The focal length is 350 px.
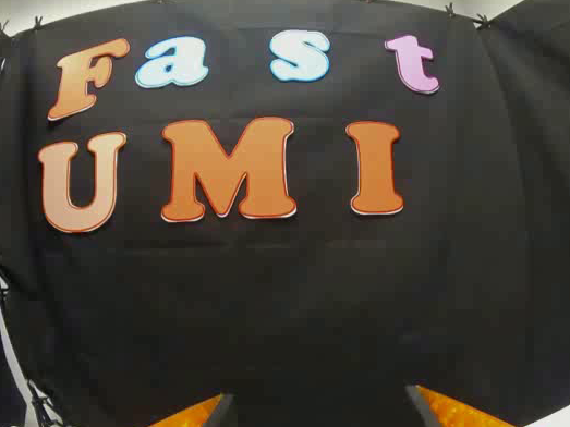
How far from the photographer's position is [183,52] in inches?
43.71

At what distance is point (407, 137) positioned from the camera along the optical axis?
111.9 cm

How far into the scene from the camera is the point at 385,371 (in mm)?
1071

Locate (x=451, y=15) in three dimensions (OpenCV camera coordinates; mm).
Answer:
(714, -1067, 1210)

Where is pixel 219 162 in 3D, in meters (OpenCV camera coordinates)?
(-0.204, -0.182, 1.070)

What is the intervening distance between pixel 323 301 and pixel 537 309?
2.682ft

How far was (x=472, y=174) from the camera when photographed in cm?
109.7

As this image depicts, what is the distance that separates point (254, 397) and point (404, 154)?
43.24 inches

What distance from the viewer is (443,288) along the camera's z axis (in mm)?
1086

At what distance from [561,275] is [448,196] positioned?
0.53m

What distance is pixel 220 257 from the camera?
1064 millimetres

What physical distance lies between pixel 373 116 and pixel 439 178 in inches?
12.99

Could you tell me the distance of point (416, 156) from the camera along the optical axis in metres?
1.11

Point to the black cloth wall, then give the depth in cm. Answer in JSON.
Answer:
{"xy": [286, 305], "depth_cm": 107.0}

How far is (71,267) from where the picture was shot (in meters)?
1.06
